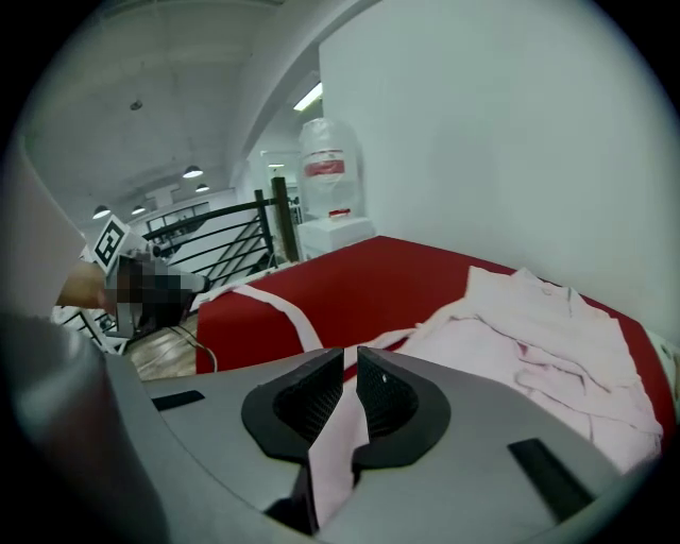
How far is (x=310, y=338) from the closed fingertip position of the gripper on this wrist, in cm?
16.6

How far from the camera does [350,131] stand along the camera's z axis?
58.9 cm

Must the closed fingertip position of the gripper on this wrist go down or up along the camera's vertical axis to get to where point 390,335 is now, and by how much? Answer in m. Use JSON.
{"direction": "down", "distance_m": 0.051}

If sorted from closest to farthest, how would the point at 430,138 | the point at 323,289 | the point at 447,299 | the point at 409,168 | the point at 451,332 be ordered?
the point at 451,332 < the point at 447,299 < the point at 323,289 < the point at 430,138 < the point at 409,168

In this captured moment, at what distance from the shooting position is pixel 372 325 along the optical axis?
0.887 ft

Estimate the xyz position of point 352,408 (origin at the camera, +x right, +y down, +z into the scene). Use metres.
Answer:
(0.006, 0.153, 0.145)

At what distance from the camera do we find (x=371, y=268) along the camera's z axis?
1.534 ft

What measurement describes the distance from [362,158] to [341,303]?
0.730 m

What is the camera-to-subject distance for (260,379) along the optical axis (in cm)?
5.8

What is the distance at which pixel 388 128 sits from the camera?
0.543 meters

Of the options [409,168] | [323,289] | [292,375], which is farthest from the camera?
[409,168]

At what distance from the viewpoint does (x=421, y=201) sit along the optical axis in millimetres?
578

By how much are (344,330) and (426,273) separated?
0.286 m

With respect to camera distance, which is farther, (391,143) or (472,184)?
(391,143)

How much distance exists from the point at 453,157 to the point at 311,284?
0.623 m

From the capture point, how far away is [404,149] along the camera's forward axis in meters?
0.540

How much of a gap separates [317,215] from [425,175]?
1.612 feet

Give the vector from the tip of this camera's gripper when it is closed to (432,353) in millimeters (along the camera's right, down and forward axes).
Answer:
(121, 58, 78)

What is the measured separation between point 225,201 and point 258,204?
13.738ft

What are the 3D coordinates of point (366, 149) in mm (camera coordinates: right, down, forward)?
(91, -587, 667)

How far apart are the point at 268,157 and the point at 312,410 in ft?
14.787

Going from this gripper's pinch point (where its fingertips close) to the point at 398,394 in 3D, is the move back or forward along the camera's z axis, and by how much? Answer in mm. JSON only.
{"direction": "back", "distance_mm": 44}

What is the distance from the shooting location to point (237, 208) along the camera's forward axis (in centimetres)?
154.8

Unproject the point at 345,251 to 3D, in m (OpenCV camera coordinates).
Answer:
(-0.005, -0.073, 0.616)

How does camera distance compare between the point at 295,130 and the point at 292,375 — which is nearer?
the point at 292,375

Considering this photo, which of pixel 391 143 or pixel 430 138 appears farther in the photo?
pixel 391 143

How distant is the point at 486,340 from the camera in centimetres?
19.5
